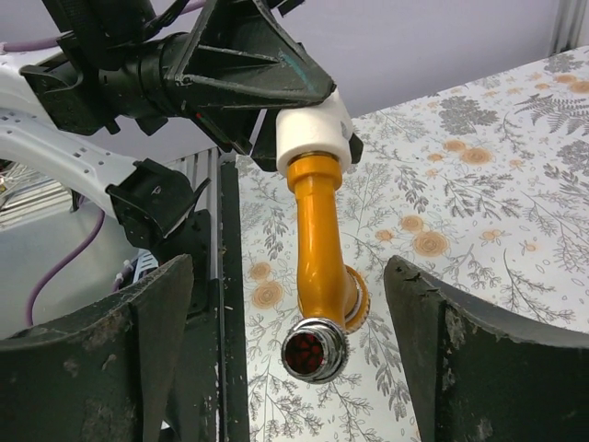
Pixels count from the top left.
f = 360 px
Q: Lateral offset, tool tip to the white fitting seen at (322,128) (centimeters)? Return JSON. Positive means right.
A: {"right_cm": 1.7}
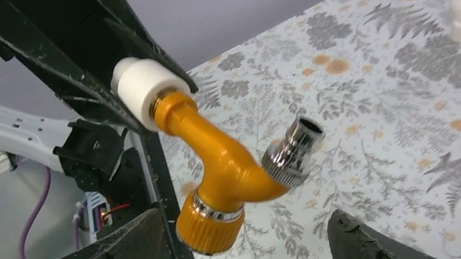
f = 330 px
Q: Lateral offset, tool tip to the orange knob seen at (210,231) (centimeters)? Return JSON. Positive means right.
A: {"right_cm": -1.9}
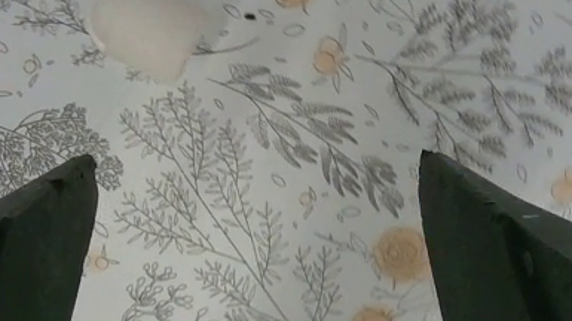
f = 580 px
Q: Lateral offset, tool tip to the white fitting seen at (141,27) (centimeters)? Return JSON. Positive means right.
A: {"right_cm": -4.3}
